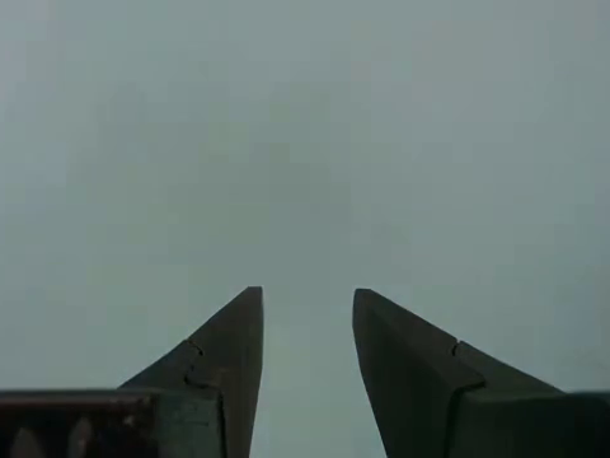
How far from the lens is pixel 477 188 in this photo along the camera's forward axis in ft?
0.676

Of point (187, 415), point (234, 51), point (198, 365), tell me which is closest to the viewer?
point (187, 415)

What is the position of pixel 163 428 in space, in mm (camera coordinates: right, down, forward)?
(-12, 18, 35)

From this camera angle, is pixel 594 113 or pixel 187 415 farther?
pixel 594 113

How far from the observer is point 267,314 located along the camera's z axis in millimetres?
201

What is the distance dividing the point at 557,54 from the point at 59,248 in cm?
24.5

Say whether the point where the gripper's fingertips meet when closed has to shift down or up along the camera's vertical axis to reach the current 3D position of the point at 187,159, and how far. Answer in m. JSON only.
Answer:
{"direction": "up", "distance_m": 0.051}

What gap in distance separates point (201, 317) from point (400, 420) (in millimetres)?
136

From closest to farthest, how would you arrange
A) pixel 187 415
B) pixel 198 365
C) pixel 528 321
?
pixel 187 415 → pixel 198 365 → pixel 528 321

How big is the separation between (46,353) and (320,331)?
133 mm

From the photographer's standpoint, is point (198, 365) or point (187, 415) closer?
point (187, 415)

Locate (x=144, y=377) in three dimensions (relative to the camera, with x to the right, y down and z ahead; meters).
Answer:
(-0.024, 0.022, 0.060)

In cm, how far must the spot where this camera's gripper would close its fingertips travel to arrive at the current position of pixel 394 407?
3.6

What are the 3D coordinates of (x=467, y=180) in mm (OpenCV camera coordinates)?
(77, -23, 204)

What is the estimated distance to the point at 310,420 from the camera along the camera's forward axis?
0.217 m

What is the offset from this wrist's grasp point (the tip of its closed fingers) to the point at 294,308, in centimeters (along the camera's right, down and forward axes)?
(-0.7, 1.9, 9.3)

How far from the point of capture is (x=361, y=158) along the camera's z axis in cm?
19.3

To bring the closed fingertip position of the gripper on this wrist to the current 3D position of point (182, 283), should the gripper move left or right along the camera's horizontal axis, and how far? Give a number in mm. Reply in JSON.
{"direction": "left", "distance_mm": 60}

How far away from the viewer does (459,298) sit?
217 mm

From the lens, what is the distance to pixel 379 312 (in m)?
0.090

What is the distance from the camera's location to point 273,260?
0.196 m

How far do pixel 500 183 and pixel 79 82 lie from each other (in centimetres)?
19.8

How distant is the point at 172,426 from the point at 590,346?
10.47 inches

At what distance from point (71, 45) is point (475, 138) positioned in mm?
183

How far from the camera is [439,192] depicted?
203 millimetres

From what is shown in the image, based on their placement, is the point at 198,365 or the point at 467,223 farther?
the point at 467,223

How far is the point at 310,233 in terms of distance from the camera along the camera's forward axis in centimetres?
19.7
